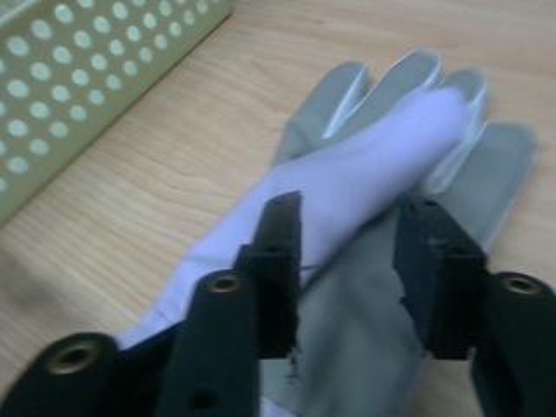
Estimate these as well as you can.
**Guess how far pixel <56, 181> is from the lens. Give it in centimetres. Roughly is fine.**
About 25 centimetres

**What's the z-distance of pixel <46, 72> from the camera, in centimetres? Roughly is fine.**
About 22 centimetres

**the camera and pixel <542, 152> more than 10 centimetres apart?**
Yes

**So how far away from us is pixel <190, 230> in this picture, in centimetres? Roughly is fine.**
About 20 centimetres

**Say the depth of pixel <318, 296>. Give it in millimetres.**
About 121 millimetres

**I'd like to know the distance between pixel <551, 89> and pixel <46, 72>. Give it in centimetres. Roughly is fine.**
About 28 centimetres

